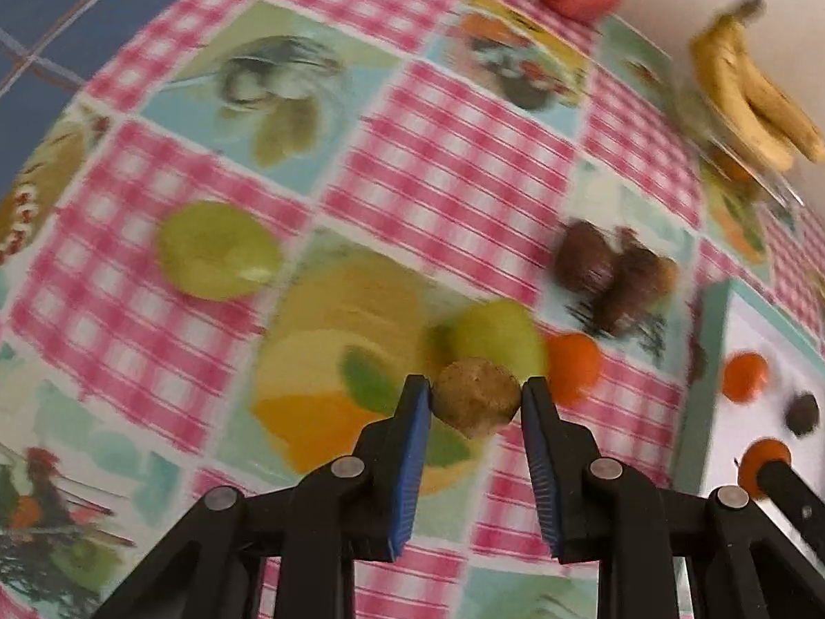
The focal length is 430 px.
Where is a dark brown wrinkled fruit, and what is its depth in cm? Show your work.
Location: (584, 258)
Opposite edges: (575, 292), (597, 228)
Apparent size = sqrt((597 - 575)^2 + (292 - 228)^2) = 68 px
Physical size: about 3.7 cm
Distance = focal length * physical size / apparent size = 430 * 3.7 / 68 = 23.4 cm
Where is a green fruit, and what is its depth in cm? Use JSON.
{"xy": [215, 252], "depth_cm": 13.5}
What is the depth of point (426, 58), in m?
0.25
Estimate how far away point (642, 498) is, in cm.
6.5
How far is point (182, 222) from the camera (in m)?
0.13
